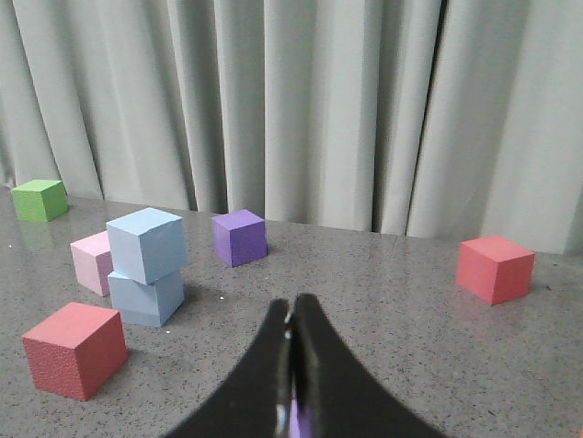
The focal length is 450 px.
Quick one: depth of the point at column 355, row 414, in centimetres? Depth: 6.6 cm.
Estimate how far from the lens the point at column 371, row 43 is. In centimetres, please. Somewhere near 66.3 cm.
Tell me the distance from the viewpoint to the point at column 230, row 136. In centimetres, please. The camera is 80.7 cm from the point at column 230, row 136.
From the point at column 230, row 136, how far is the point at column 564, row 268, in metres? The distance is about 0.562 m.
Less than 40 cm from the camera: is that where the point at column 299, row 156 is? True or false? False.
